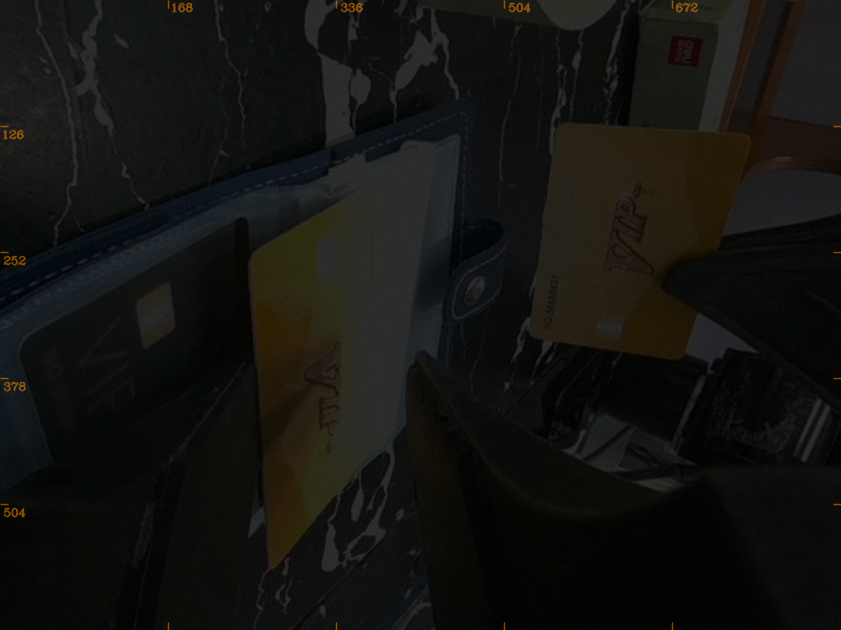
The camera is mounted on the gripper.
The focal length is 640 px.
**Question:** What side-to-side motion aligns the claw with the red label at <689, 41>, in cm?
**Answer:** 15.1cm right

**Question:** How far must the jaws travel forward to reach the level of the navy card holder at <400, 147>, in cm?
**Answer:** Approx. 5.1cm

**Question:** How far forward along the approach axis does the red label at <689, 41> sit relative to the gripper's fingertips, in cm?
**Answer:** Approx. 17.4cm

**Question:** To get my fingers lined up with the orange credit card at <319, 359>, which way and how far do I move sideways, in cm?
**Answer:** 0.3cm left

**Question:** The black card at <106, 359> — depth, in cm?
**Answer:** Approx. 11.1cm

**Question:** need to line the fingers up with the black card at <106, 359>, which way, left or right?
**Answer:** Left

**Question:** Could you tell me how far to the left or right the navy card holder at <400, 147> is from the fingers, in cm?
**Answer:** 1.7cm right

